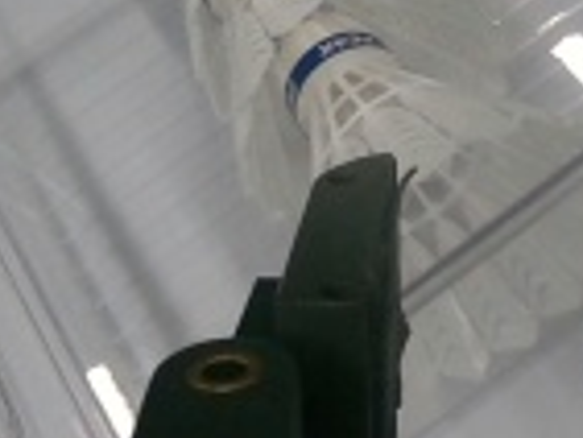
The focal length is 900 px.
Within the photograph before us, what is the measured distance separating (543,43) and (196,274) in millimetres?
100

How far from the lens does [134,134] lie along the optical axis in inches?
9.36

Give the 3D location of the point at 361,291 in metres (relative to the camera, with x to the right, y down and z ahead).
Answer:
(0.006, 0.006, 0.080)

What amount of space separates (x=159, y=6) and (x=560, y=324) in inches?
5.52

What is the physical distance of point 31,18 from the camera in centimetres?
26.5

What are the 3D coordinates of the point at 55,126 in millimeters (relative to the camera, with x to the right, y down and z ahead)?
(-60, -24, 246)

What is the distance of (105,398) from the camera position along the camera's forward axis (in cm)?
21.0

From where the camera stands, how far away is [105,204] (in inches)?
9.10

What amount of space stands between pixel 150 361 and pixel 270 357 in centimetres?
14.0

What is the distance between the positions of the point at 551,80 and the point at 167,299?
104 millimetres

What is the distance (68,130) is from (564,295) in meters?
0.14

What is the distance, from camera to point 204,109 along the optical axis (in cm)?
23.4

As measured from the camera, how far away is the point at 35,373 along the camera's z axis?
21.9cm

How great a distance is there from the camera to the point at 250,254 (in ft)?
0.70

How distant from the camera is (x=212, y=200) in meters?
0.22

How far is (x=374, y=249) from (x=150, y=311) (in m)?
0.14

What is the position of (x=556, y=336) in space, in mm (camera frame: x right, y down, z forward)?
(56, 25, 184)

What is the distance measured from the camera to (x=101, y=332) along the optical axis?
21.7 cm
